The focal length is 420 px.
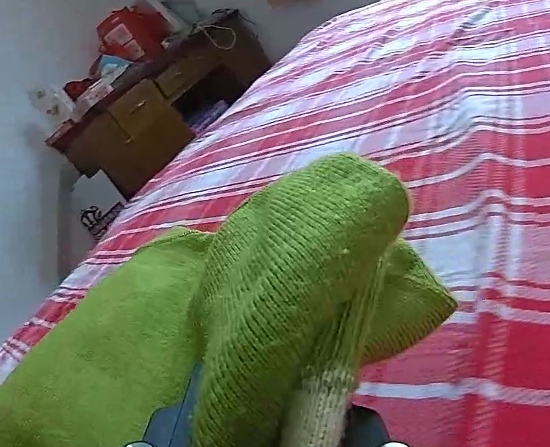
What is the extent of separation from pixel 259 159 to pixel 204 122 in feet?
5.056

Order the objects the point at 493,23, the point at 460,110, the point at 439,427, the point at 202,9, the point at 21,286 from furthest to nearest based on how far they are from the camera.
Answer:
1. the point at 202,9
2. the point at 21,286
3. the point at 493,23
4. the point at 460,110
5. the point at 439,427

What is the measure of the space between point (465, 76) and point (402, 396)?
333 mm

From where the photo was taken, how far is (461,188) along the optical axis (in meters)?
0.239

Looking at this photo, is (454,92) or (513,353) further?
(454,92)

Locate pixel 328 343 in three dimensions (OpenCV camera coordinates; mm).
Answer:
(12, 26, 87)

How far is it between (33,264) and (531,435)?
2.023m

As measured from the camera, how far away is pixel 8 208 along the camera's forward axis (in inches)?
64.79

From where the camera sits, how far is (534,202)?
0.196 metres

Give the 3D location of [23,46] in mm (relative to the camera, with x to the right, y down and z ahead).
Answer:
(-1295, -968, 1729)

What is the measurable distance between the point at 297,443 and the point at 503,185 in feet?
0.688

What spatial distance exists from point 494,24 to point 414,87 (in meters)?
0.196

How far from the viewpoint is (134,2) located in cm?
199.2

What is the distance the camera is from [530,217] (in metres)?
0.190

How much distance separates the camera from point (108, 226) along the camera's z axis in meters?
1.905

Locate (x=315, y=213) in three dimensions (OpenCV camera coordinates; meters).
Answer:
(0.010, -0.002, 0.100)

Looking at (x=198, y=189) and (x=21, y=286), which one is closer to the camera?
(x=198, y=189)

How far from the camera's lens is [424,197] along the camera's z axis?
25.4 centimetres

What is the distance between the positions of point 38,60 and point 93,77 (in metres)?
0.325

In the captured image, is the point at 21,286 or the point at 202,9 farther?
the point at 202,9

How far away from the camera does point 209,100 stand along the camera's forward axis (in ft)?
6.844

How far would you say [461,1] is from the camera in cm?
63.6

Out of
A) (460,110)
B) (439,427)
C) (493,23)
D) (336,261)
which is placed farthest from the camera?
(493,23)
